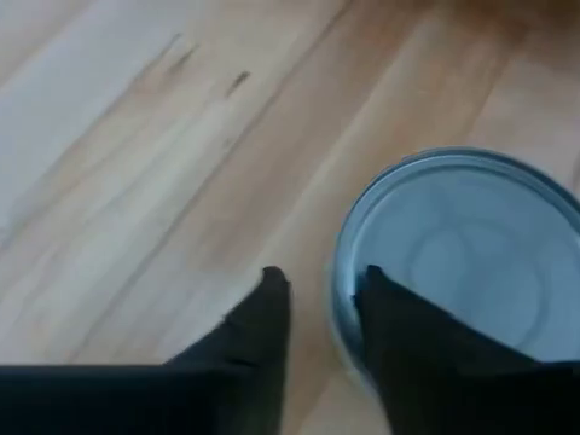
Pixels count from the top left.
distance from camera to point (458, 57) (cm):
16.3
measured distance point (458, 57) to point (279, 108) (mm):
79
